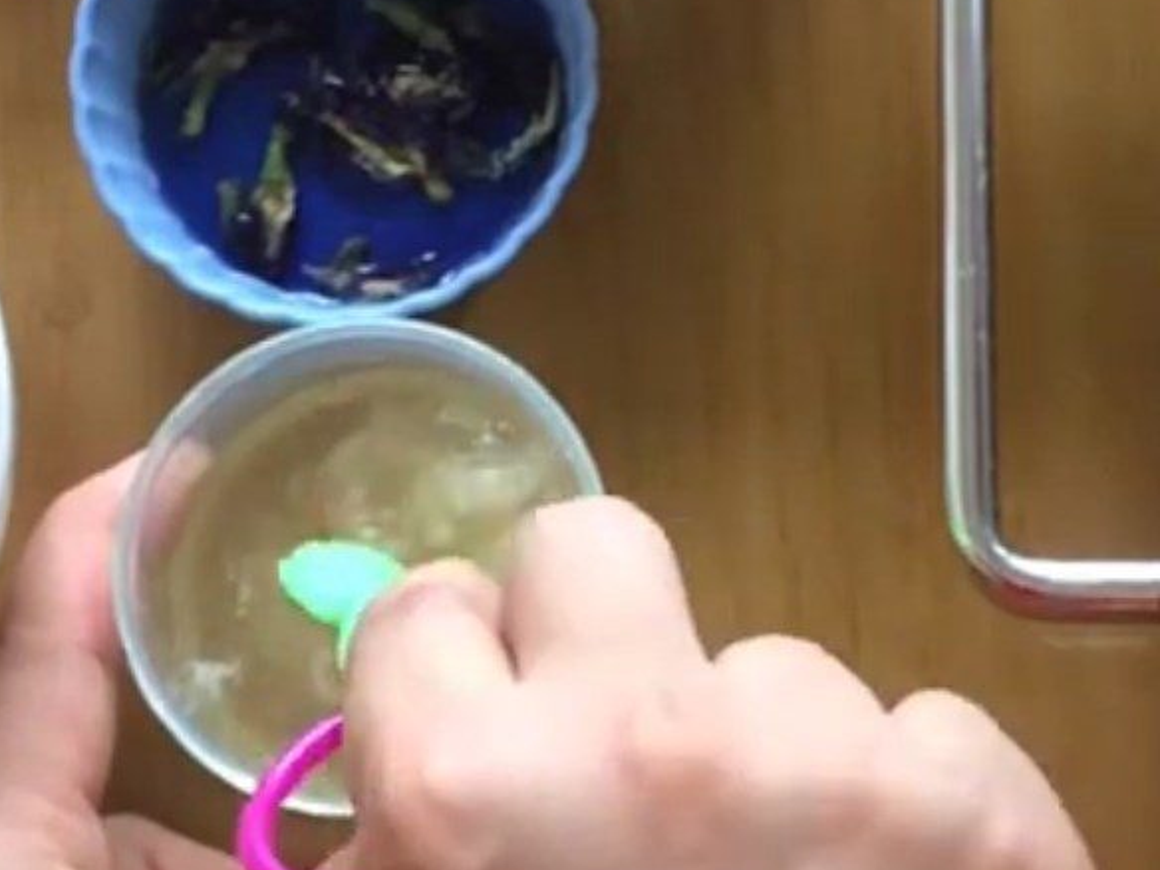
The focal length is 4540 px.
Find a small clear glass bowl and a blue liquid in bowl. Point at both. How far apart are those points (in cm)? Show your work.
Small clear glass bowl: pixel (221, 432), depth: about 59.1 cm
Blue liquid in bowl: pixel (312, 159), depth: about 60.9 cm
Difference in the image plane: about 3.8 cm
Depth difference = 60.9 - 59.1 = 1.8 cm
Total distance = sqrt(difference in the image plane^2 + depth difference^2) = sqrt(3.8^2 + 1.8^2) = 4.2 cm
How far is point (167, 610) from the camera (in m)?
0.592
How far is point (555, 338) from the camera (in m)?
0.599
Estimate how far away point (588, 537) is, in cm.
51.1
